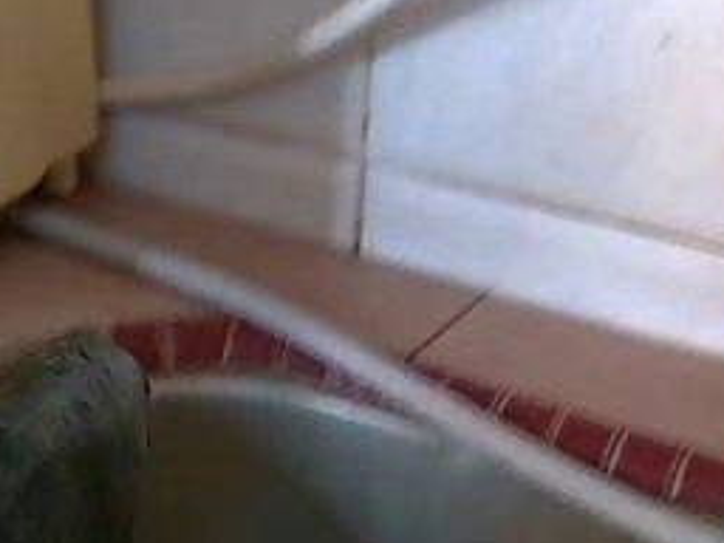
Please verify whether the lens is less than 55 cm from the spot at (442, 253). yes
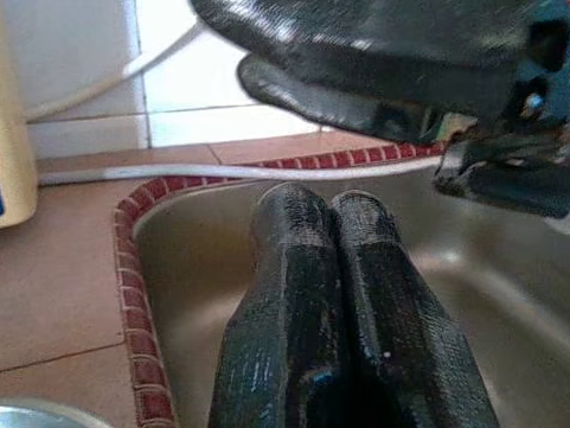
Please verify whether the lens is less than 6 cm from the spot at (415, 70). no
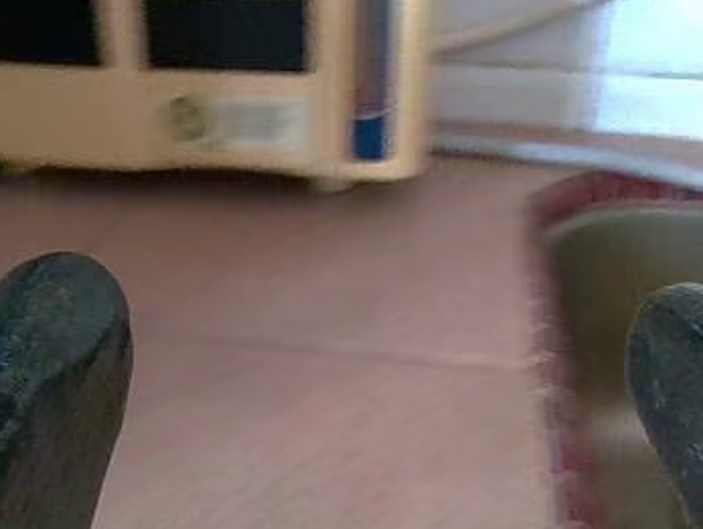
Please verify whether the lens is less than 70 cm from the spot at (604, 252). yes
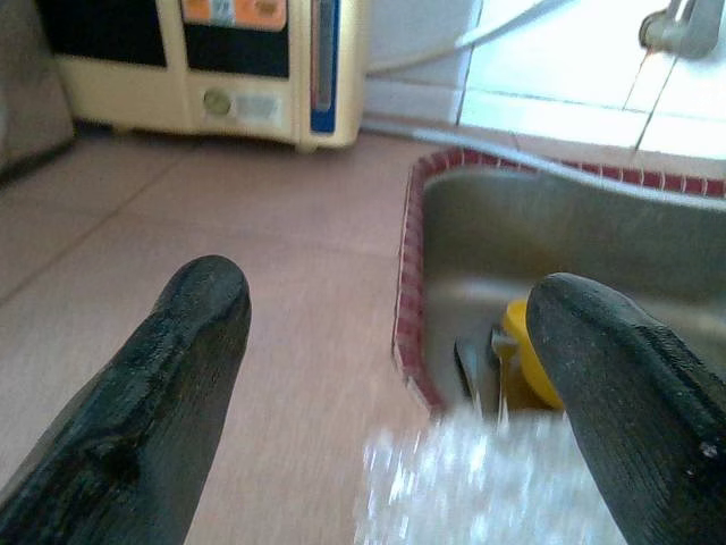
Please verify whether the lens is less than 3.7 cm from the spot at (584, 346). no
